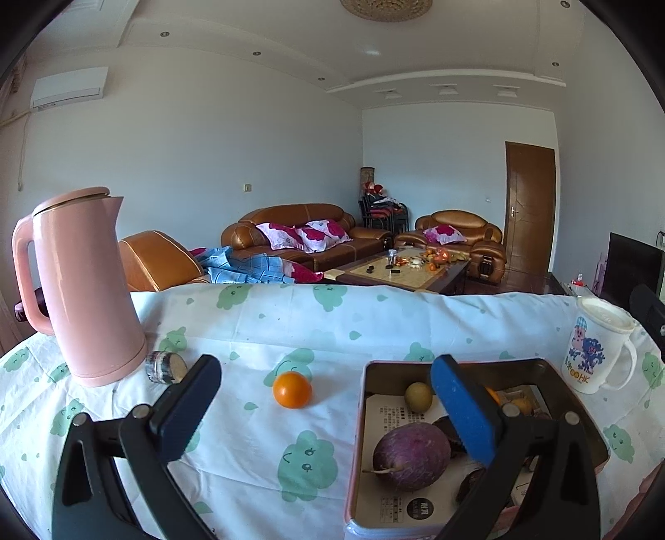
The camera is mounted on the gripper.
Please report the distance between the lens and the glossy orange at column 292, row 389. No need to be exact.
Approximately 0.21 meters
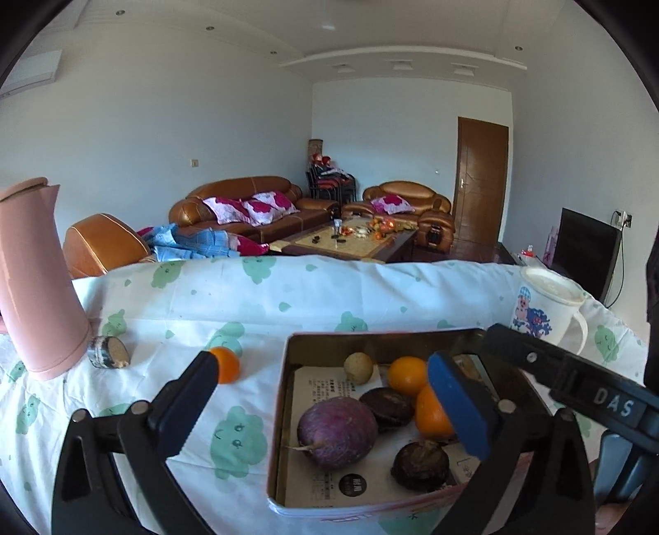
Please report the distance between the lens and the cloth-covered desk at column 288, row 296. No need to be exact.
Approximately 0.30 meters
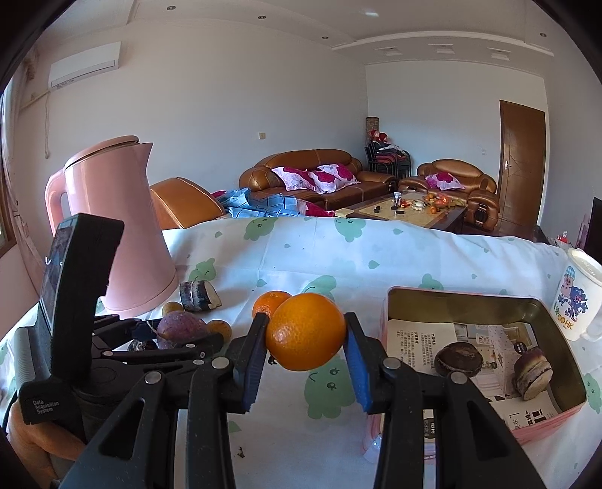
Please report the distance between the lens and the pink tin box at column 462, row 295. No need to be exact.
Approximately 0.19 meters
